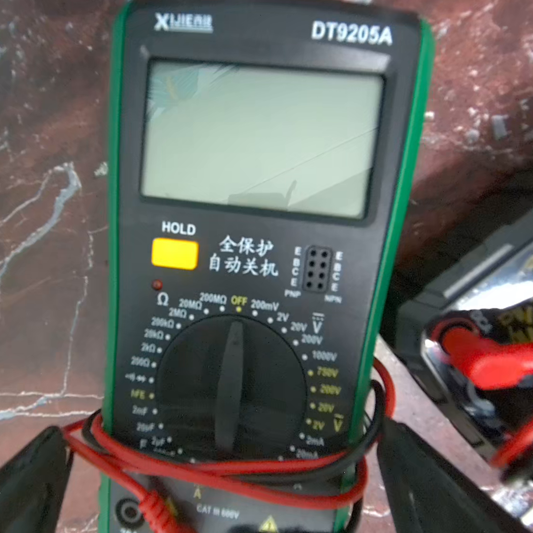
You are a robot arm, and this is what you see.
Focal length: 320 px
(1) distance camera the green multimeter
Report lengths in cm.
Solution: approximately 8.6 centimetres
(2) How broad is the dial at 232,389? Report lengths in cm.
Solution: approximately 4.3 centimetres
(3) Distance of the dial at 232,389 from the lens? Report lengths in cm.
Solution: approximately 9.0 centimetres
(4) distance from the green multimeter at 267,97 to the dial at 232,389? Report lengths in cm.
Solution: approximately 7.5 centimetres
